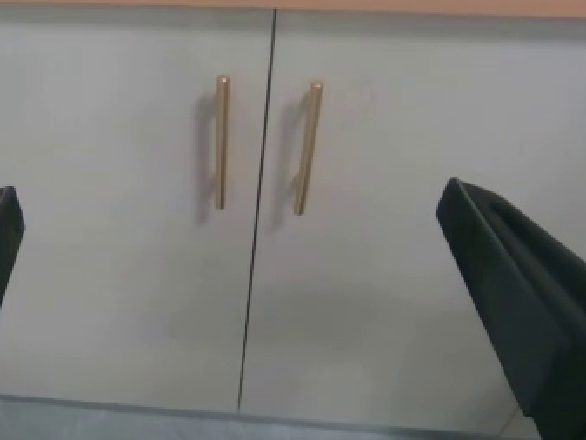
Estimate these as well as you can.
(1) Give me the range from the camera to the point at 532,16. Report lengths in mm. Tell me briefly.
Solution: About 459 millimetres from the camera.
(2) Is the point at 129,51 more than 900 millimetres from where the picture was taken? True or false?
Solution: false
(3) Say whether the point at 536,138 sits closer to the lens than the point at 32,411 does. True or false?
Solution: true
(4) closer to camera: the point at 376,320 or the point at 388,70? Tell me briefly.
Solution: It looks like the point at 388,70 is nearer.
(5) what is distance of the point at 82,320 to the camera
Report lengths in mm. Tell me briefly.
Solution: Close to 712 millimetres.
